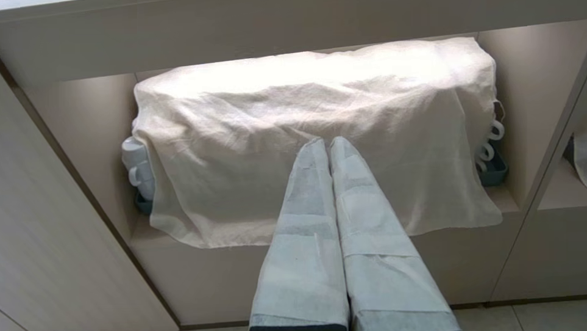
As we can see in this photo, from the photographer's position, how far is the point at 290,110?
2.634 ft

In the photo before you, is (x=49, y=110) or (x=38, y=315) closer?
(x=49, y=110)

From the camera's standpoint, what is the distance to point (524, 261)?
90.6 cm

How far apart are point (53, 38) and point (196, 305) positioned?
0.71 m

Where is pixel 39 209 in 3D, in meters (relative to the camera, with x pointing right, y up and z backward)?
(-0.466, -0.080, -0.727)

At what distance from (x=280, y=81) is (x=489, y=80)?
40.6 cm

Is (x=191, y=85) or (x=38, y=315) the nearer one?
(x=191, y=85)

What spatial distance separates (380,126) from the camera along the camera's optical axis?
76.3 centimetres

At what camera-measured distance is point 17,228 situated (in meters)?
0.76

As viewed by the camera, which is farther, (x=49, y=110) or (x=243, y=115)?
(x=243, y=115)

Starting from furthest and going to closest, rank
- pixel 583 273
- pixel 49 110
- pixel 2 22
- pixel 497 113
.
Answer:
pixel 583 273 > pixel 497 113 > pixel 49 110 > pixel 2 22

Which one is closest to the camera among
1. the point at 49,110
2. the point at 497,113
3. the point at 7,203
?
the point at 49,110

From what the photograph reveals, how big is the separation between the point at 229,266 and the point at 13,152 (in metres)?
0.47

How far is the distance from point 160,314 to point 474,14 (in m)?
0.94

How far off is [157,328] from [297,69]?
76.6cm

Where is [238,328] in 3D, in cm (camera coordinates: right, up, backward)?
(-15.1, -44.8, -108.8)

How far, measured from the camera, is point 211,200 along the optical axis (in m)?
0.83

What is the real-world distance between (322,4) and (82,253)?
68.9 centimetres

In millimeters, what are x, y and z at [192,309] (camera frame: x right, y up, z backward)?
(-262, -373, -1023)

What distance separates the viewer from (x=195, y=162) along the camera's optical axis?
31.80 inches

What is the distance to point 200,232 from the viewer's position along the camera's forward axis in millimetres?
828

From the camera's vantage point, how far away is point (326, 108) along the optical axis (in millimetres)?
794

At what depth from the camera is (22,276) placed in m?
0.88
